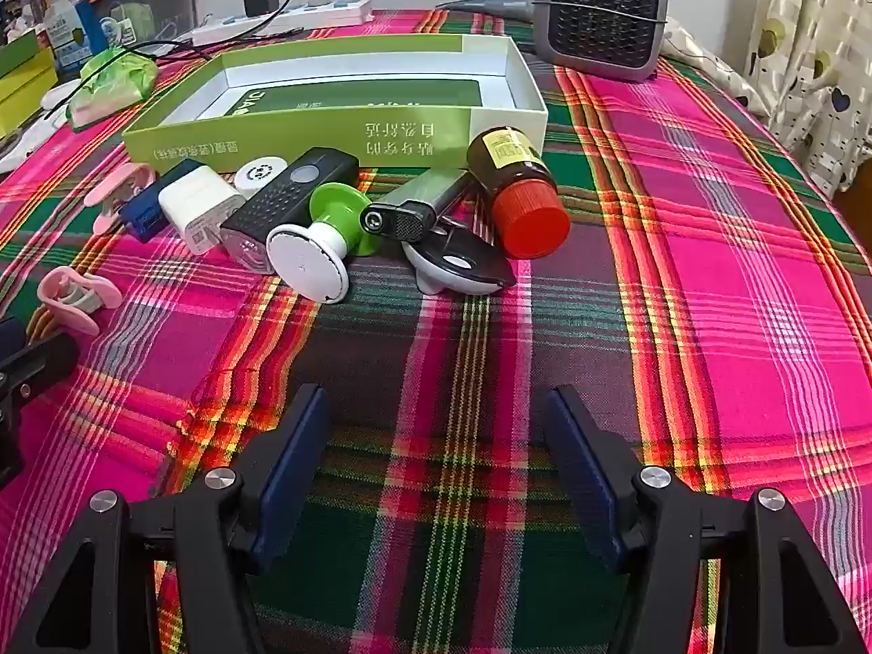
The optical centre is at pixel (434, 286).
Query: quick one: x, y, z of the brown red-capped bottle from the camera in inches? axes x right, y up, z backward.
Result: [1.3, 1.4, -6.0]
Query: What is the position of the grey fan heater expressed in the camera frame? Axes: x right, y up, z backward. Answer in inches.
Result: [5.5, 9.3, -10.8]
